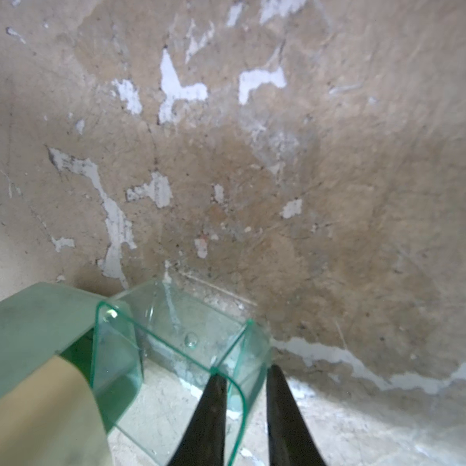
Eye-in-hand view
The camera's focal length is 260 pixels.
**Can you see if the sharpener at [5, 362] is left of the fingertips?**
yes

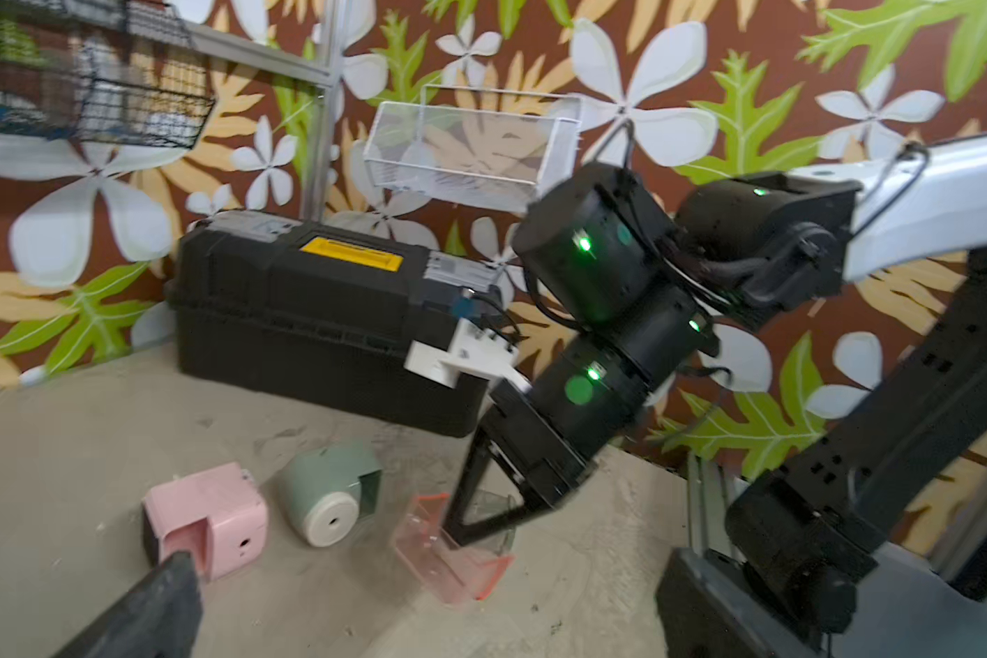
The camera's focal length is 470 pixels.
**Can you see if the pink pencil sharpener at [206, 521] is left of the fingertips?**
yes

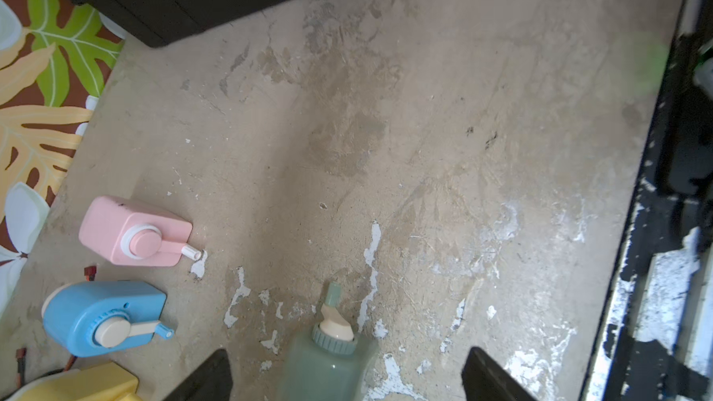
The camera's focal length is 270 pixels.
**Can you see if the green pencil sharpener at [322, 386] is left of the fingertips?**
yes

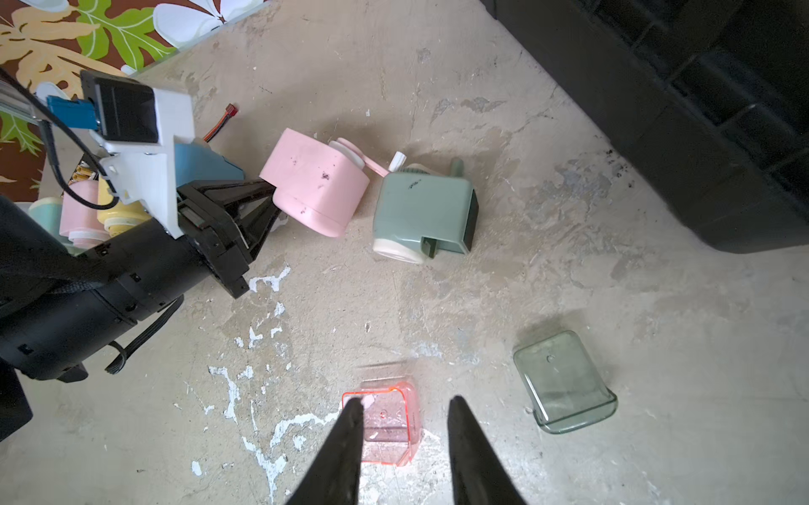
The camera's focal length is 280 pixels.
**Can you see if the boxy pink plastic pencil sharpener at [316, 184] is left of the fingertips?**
yes

